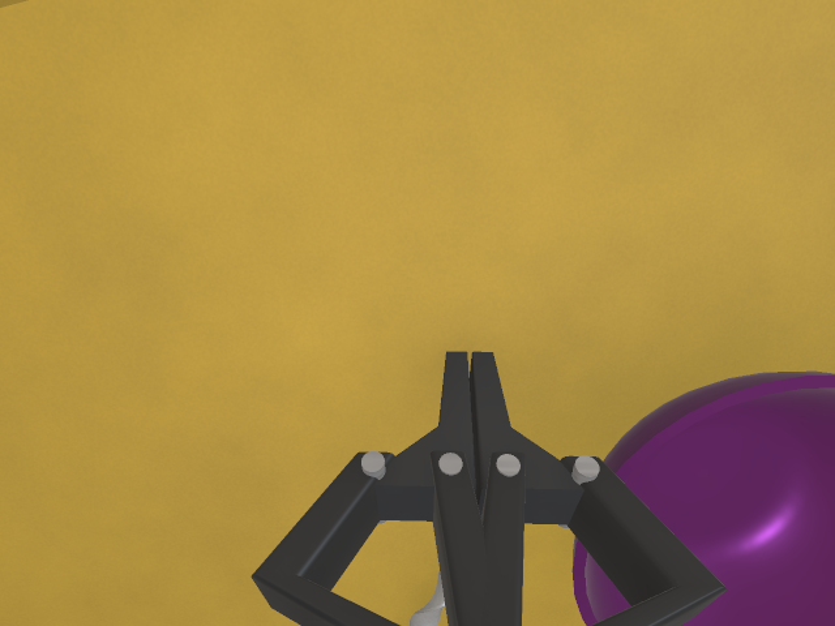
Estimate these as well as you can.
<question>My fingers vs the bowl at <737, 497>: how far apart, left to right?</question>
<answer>81 mm right</answer>
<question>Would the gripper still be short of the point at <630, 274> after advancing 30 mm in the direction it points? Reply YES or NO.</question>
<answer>NO</answer>
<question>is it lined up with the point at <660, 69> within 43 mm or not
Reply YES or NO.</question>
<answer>NO</answer>
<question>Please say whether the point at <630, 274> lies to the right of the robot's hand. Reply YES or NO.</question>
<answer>YES</answer>
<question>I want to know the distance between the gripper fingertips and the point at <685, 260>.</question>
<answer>61 mm</answer>
